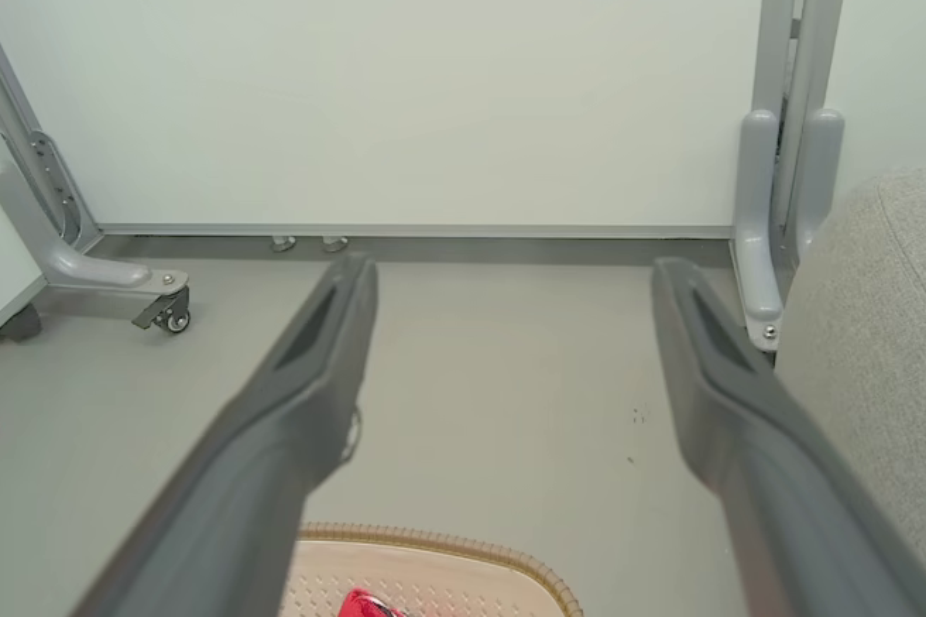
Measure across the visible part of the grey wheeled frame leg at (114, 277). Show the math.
True span ~ 27.5 cm
Edge pixels: (1, 205), (185, 322)
Span in pixels = sqrt((185 - 1)**2 + (322 - 205)**2) = 218 px
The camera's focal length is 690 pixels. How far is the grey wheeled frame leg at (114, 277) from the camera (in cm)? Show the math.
Distance from the camera = focal length * true span / span in pixels = 690 * 27.5 / 218 = 87.0 cm
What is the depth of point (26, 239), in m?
0.906
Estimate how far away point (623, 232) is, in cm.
89.8
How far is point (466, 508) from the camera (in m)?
0.669
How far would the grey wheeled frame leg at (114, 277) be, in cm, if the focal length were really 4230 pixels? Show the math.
Distance from the camera = focal length * true span / span in pixels = 4230 * 27.5 / 218 = 533.6 cm
